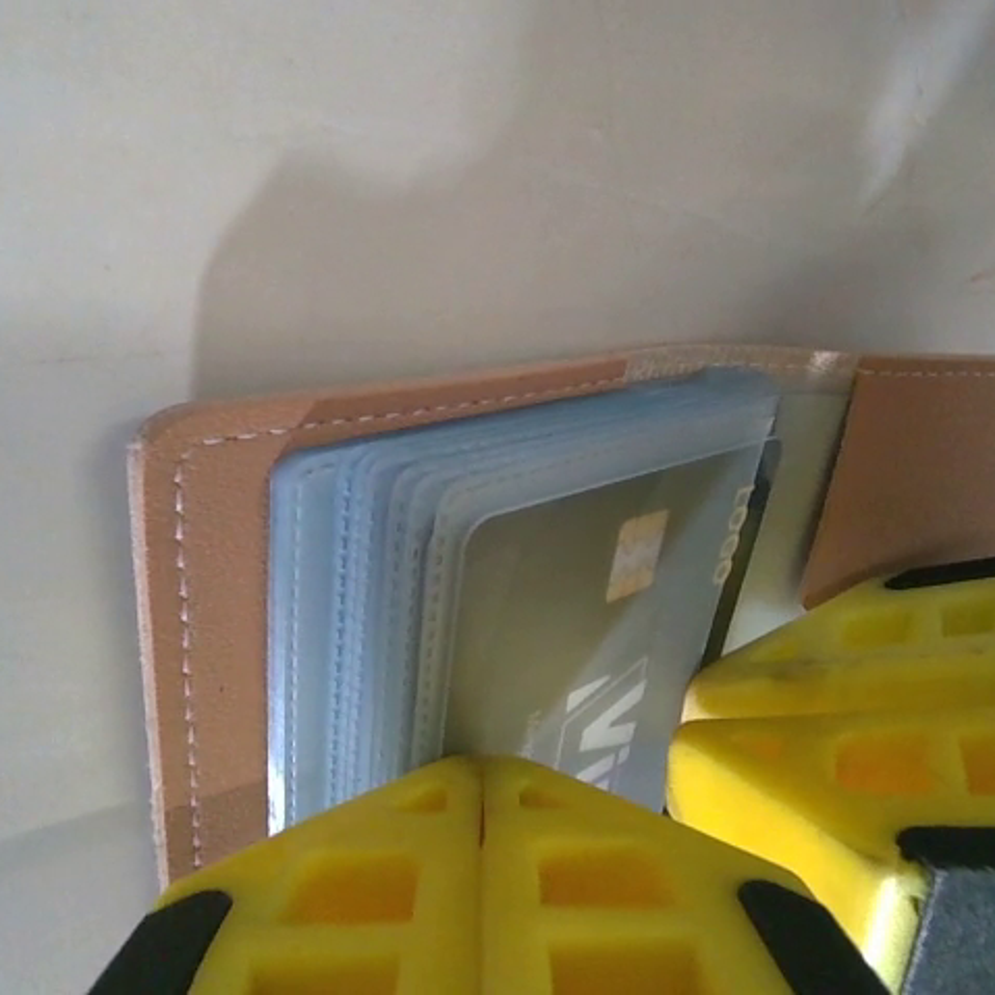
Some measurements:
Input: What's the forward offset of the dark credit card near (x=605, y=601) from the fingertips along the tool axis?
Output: Close to 0.012 metres.
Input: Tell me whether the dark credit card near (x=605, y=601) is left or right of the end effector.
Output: Right, as far as I can tell.
